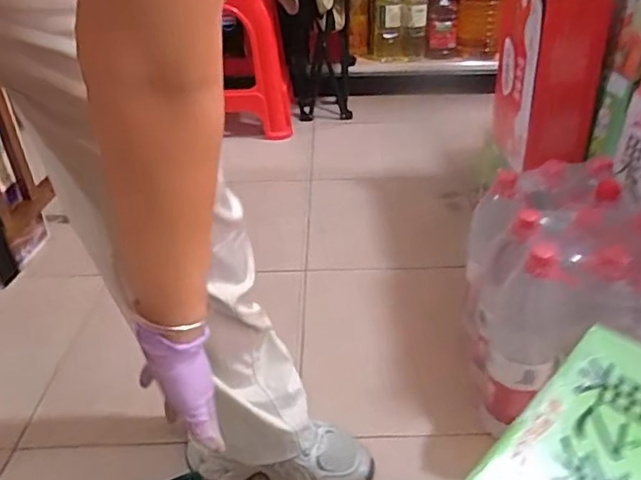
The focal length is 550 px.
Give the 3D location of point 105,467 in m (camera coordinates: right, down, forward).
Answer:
(-0.296, 0.315, 0.800)

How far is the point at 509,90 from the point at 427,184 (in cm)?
47.9

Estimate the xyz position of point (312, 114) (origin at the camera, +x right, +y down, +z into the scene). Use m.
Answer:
(-0.024, -0.444, 1.921)

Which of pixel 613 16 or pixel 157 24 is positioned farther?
pixel 613 16

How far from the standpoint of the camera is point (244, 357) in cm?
69.2

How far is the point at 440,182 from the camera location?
1532 mm

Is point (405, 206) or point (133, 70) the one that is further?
point (405, 206)

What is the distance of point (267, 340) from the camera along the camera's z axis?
2.357ft

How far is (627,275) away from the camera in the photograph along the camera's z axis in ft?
2.135

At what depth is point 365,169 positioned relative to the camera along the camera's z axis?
69.10 inches

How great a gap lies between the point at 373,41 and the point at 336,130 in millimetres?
524

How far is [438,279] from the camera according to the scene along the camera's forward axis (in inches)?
40.40

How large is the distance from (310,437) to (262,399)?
82 mm

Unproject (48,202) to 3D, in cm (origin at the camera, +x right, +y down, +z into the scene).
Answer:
(-56.8, -8.0, 118.5)

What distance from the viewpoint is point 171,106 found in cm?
34.1

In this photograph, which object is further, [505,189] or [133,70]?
[505,189]

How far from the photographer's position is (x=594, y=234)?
2.344ft

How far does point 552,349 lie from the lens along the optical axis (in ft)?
2.392

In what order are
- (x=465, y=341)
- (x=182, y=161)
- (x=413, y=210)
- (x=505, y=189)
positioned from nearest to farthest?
(x=182, y=161) < (x=505, y=189) < (x=465, y=341) < (x=413, y=210)

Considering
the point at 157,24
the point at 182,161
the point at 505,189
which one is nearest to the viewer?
the point at 157,24

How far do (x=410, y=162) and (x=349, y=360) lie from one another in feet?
2.664

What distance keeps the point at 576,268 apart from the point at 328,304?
1.723 feet

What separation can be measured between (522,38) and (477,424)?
2.320ft
